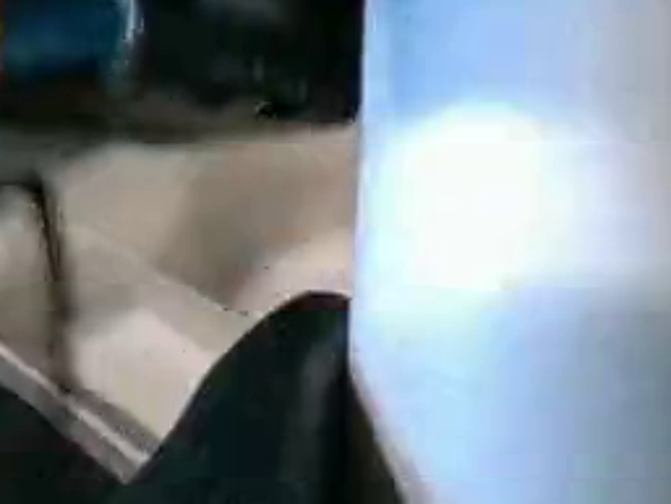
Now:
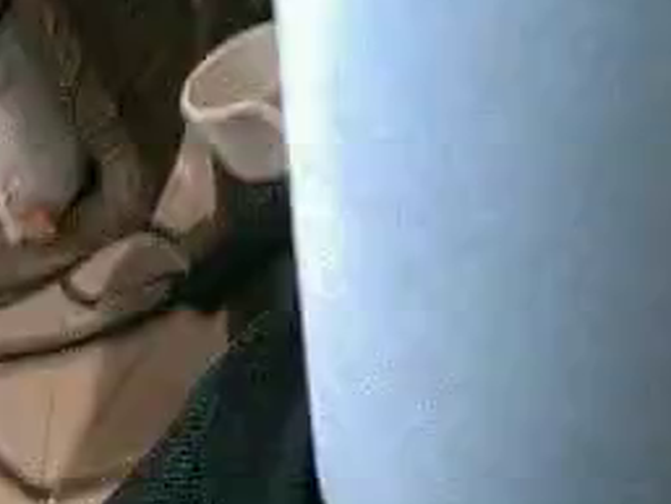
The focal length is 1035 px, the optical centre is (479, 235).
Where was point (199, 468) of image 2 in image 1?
on the gripper
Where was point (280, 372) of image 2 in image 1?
on the gripper
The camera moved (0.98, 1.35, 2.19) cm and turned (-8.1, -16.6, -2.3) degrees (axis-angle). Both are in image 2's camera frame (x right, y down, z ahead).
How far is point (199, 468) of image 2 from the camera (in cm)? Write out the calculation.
Match in image 1: it moves with the camera, so can't triangulate
Depth ≈ 7.3 cm
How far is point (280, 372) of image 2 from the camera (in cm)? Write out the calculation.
Match in image 1: it moves with the camera, so can't triangulate
Depth ≈ 8.3 cm
